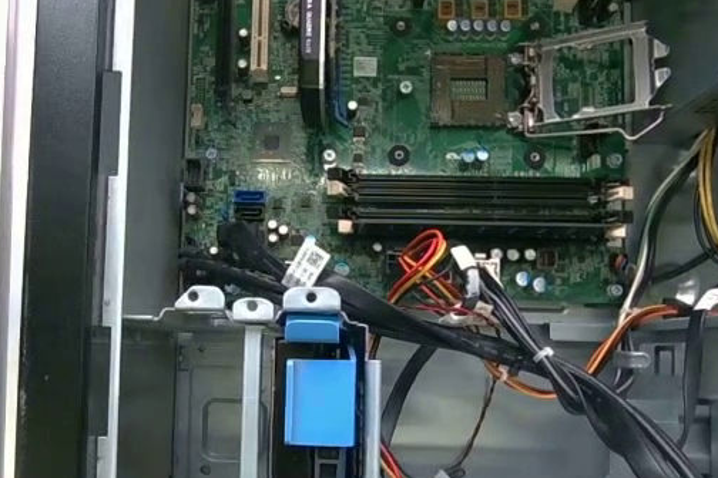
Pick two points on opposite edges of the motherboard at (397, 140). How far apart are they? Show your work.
Physical span ~ 24.3 cm
Edge pixels: (187, 140), (624, 140)
Span in pixels = 624 - 187 = 437 px
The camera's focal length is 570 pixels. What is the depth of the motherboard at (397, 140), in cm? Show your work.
Depth = focal length * physical span / span in pixels = 570 * 24.3 / 437 = 31.7 cm
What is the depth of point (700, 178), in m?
0.29
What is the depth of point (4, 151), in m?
0.34
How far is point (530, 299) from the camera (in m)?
0.31
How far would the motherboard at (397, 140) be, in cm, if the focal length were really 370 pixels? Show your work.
Depth = focal length * physical span / span in pixels = 370 * 24.3 / 437 = 20.6 cm
